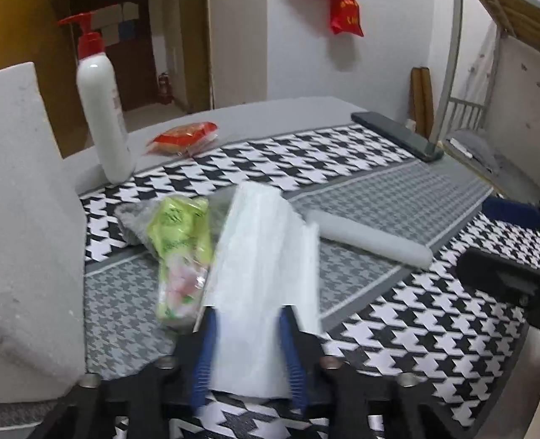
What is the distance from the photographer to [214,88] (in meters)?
1.822

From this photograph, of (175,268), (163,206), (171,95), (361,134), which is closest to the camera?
(175,268)

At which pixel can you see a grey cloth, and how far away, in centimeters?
[132,219], 16.7 centimeters

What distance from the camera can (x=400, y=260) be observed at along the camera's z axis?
180 millimetres

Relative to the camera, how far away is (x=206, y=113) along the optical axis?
1.365ft

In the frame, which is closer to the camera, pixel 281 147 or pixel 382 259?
pixel 382 259

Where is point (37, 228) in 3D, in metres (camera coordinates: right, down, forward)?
(-0.129, 0.001, 0.101)

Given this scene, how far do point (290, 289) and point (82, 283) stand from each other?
14.7cm

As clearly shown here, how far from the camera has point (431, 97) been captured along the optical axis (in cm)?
174.2

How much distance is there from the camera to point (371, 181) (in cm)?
26.6

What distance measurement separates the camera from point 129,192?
0.238 meters

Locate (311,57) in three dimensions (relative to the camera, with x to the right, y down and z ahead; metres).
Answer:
(0.241, -0.895, 1.208)

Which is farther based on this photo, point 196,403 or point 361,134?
point 361,134

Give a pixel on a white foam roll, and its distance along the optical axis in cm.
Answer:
(369, 240), 18.4 cm

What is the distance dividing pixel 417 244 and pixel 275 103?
1.273 feet

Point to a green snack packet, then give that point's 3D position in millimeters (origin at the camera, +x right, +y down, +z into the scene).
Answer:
(181, 257), at (-46, 19, 127)

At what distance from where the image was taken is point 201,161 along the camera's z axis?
0.915 feet

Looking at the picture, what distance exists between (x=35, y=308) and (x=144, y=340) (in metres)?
0.069

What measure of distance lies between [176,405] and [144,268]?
0.130 m

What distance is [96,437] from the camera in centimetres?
3.7

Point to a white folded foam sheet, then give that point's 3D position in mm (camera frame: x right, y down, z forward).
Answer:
(267, 265), at (-1, 24, 134)
